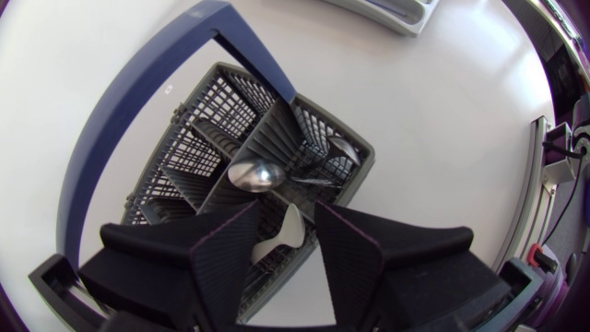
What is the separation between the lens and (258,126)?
143 millimetres

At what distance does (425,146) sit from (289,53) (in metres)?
0.23

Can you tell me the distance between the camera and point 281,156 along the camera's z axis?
197 mm

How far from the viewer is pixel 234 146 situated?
16.0cm

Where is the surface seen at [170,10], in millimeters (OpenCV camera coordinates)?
(-344, -414, 444)

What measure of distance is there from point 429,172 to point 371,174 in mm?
76

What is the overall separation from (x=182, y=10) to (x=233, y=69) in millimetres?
466

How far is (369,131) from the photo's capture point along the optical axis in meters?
0.24

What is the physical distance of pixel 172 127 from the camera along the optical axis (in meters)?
0.17

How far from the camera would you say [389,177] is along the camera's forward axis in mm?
220

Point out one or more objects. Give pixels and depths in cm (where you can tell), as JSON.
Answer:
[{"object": "blue handle", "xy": [112, 95], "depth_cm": 5.1}, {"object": "pale plastic spoon", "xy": [287, 233]}, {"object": "steel spoon", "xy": [256, 173], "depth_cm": 13.7}]

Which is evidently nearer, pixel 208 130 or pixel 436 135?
pixel 208 130

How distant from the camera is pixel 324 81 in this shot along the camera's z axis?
0.27 metres

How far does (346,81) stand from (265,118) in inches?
6.49

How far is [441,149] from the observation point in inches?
8.23

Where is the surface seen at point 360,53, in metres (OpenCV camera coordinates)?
(0.107, -0.139, 0.264)

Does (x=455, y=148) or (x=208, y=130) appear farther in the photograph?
(x=455, y=148)

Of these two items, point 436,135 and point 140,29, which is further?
point 140,29
